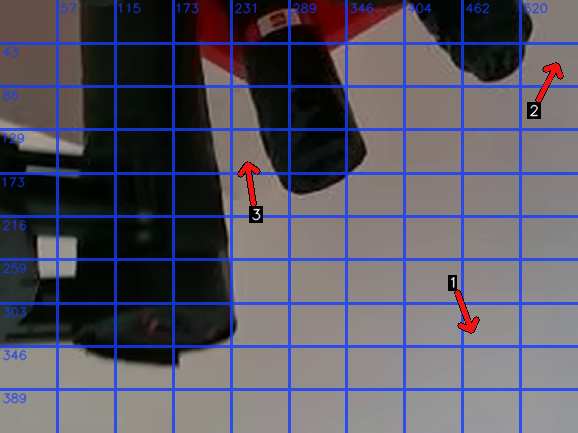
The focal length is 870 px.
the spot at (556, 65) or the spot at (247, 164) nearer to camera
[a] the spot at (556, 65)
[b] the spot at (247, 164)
[a]
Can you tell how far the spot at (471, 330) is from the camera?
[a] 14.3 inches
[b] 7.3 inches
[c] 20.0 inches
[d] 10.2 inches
[c]
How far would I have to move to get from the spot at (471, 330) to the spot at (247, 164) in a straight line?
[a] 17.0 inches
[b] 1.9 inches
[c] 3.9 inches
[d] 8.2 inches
[d]
